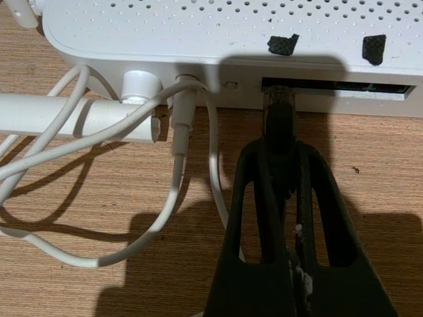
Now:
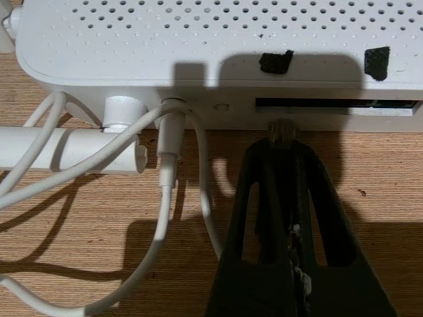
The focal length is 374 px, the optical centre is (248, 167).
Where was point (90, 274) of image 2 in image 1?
[103, 235]
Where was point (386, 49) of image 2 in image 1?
[383, 36]
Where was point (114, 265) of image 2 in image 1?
[126, 228]
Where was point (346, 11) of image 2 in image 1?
[348, 1]
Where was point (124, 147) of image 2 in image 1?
[144, 117]
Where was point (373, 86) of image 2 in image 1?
[369, 70]
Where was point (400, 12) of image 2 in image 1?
[396, 4]
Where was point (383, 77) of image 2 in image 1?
[378, 62]
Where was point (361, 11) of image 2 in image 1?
[361, 1]
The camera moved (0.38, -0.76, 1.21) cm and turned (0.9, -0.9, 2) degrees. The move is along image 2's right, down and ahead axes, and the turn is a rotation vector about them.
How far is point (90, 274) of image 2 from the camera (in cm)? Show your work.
Same point in image 1: (103, 235)
Lens distortion: small
With the camera's turn undone = (103, 235) rotated by (-0.9, 0.9, -2) degrees = (112, 246)
Parallax in y = 246 − 274 = -28 px
Pixels from centre = 246 − 167 = 79 px
Depth = (focal length × move down − pixels from centre × move ahead) ÷ parallax = (374 × (-0.76) − 79 × 1.21) ÷ (-28) = (-284.24 − 95.59) ÷ (-28) = -379.83 ÷ (-28) = 13.6 cm
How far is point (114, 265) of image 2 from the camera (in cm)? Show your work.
Same point in image 1: (126, 228)
Lens distortion: small
With the camera's turn undone = (126, 228) rotated by (-0.9, 0.9, -2) degrees = (134, 238)
Parallax in y = 238 − 265 = -27 px
Pixels from centre = 238 − 167 = 71 px
Depth = (focal length × move down − pixels from centre × move ahead) ÷ parallax = (374 × (-0.76) − 71 × 1.21) ÷ (-27) = (-284.24 − 85.91) ÷ (-27) = -370.15 ÷ (-27) = 13.7 cm
